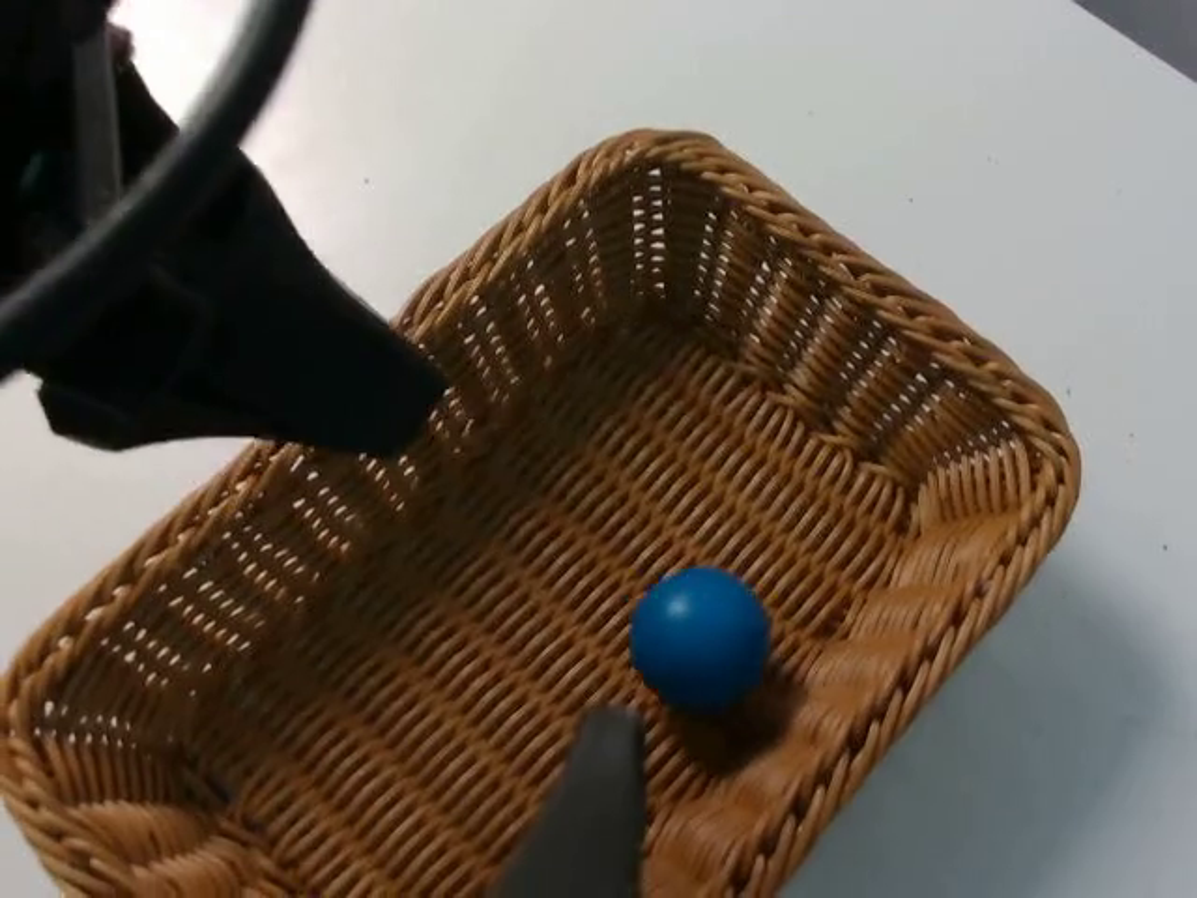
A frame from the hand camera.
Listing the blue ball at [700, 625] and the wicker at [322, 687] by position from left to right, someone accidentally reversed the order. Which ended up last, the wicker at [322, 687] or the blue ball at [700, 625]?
The wicker.
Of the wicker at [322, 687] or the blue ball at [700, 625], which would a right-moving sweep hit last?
The blue ball.
